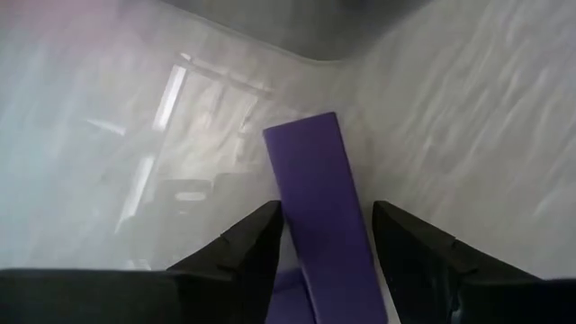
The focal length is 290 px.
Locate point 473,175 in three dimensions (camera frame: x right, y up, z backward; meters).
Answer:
(0.071, -0.004, -0.111)

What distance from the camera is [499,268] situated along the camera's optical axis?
0.059 meters

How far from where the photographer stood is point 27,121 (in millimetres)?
104

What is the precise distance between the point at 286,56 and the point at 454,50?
2.48 inches

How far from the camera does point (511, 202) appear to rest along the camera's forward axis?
0.370ft

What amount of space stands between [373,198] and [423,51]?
0.058 m

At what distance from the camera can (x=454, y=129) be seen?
0.361 ft

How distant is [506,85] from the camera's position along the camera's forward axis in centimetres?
11.0

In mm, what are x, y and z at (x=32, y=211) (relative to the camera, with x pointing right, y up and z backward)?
(-95, -17, -106)

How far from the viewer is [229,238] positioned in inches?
2.95

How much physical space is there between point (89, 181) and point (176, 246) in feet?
0.131

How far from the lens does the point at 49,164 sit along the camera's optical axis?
0.346 feet

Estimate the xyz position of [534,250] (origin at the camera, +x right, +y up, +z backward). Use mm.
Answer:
(97, -34, -114)

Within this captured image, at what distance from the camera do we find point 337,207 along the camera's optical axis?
9.5cm

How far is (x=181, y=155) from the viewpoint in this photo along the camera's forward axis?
0.351ft

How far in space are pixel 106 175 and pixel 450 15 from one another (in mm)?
140

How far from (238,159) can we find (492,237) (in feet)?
0.340
